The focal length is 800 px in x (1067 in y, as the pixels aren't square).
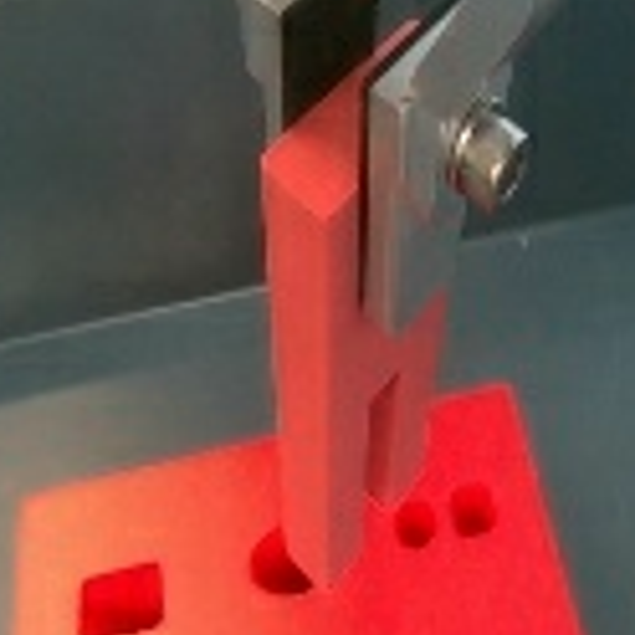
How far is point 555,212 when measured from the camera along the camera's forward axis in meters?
0.482

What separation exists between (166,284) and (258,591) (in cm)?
18.2

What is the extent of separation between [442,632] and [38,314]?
10.97 inches

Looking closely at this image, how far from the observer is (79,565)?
1.120 ft

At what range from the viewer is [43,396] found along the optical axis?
1.472ft

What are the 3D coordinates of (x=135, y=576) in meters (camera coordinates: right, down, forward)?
(-0.079, 0.085, 0.343)

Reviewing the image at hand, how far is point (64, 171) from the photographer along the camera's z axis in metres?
0.432

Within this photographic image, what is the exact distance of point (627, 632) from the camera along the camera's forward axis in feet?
1.175

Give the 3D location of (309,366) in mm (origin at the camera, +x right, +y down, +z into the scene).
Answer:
(-1, 7, 151)

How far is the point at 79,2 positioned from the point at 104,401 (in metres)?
0.157

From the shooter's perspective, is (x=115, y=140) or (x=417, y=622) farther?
(x=115, y=140)

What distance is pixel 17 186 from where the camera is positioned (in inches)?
17.02

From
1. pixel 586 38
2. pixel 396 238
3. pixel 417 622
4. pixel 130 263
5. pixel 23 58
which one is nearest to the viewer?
pixel 396 238

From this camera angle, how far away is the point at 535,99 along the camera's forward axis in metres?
0.445

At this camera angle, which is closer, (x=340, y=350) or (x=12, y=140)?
(x=340, y=350)

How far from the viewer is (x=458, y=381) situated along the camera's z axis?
43.4 cm

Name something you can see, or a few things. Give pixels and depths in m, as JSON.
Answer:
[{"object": "peg", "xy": [335, 366], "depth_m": 0.151}]

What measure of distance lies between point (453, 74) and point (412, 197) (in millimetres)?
17
